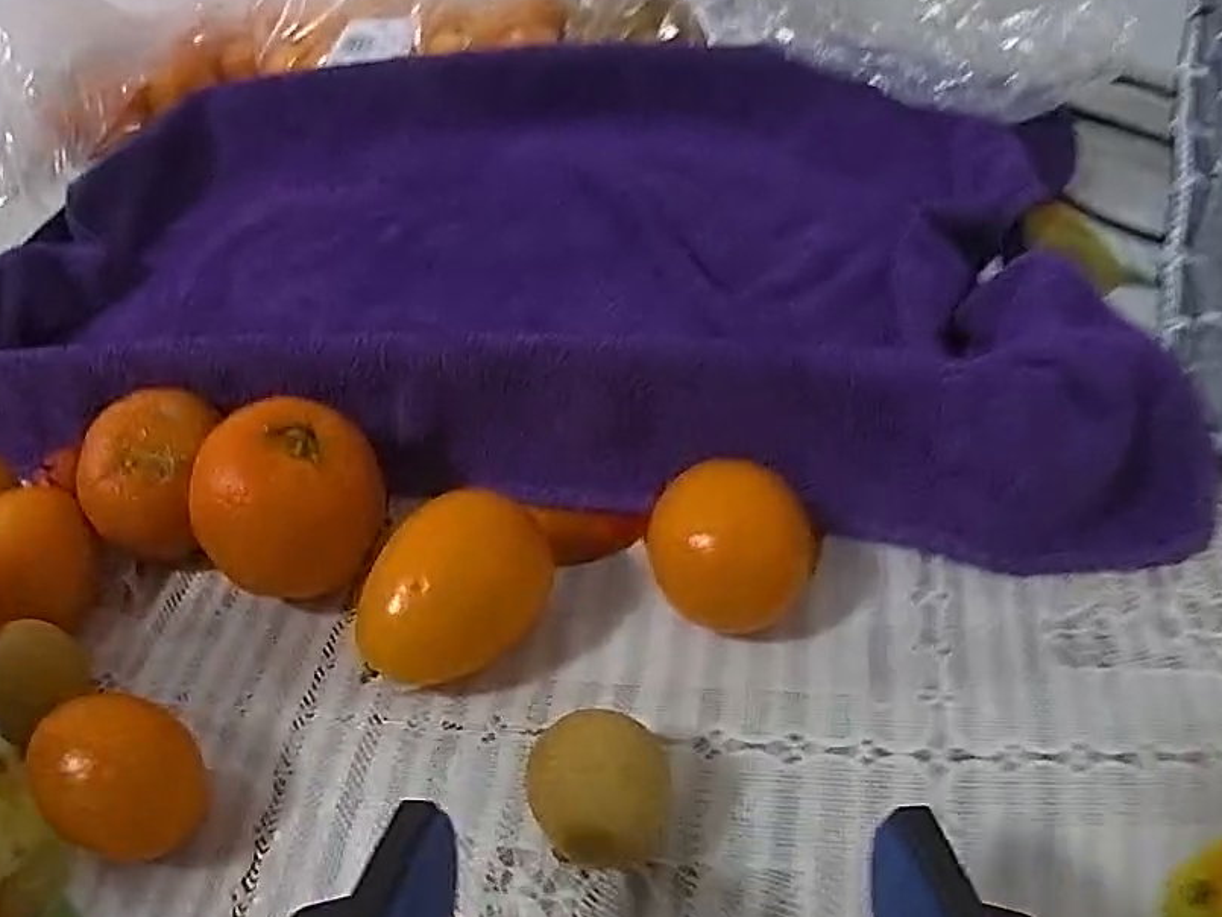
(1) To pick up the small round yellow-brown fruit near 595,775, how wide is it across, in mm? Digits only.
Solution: 24
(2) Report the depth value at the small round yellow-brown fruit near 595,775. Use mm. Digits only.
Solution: 149
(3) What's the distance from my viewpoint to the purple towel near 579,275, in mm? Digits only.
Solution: 263
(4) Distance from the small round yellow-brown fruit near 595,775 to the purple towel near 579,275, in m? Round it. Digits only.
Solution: 0.17
